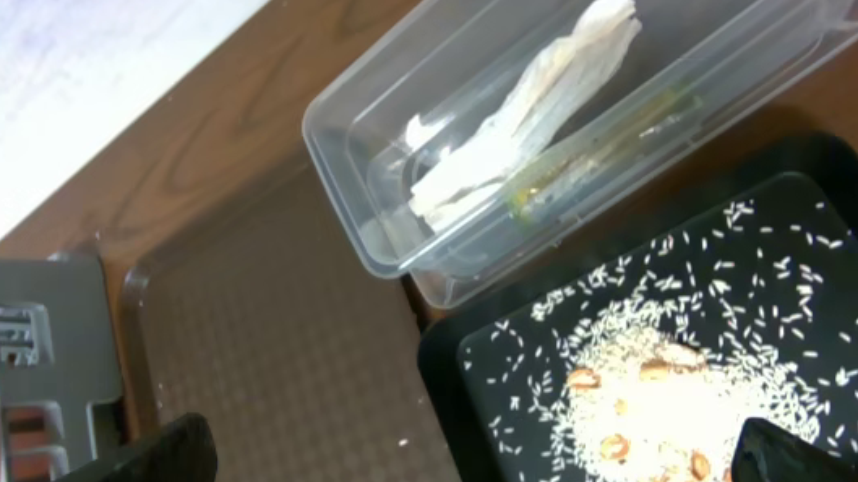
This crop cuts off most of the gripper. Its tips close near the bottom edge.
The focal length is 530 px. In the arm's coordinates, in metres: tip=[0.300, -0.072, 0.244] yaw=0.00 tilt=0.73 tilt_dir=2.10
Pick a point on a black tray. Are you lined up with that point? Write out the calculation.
Black tray: at (813, 161)
Spot straight below the gripper: (635, 398)
Offset right in the picture ≈ 0.102 m
Offset up in the picture ≈ 0.130 m
Picture right, in the arm's axes = (cos(yaw), sin(yaw)) = (cos(0.00), sin(0.00)) = (1.000, 0.000)
Picture up, in the arm's axes = (-sin(yaw), cos(yaw)) = (0.000, 1.000)
Move = offset right · picture right + offset up · picture up = 0.102 · (1.000, 0.000) + 0.130 · (0.000, 1.000) = (0.102, 0.130) m
Target = tip + move = (0.300, -0.072) + (0.102, 0.130) = (0.402, 0.058) m
Length of the move = √(0.102² + 0.130²) = 0.165 m
Lined up (within 0.02 m)? 0.165 ≥ 0.02, so no
